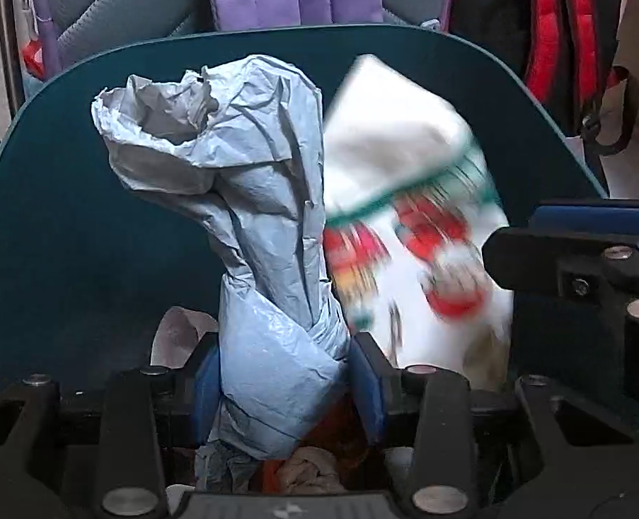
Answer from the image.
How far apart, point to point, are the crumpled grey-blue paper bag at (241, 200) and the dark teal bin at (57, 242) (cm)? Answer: 13.6
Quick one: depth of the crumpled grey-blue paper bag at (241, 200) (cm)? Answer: 12.2
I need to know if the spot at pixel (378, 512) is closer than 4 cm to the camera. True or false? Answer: False.
